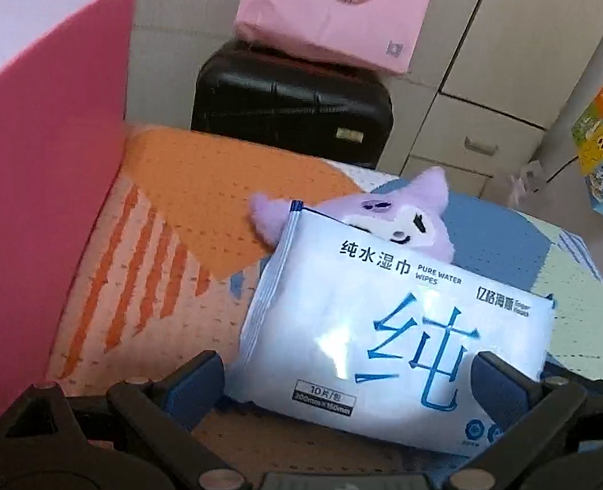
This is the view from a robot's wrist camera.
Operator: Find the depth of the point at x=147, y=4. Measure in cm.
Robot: around 73.7 centimeters
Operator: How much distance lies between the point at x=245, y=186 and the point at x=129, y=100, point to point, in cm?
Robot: around 80.0 centimeters
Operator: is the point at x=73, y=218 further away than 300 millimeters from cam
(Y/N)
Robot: N
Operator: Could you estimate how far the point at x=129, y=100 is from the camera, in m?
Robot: around 0.890 meters
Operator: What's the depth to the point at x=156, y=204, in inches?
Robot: around 8.5 inches
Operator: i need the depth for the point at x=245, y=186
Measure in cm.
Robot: around 24.3 centimeters
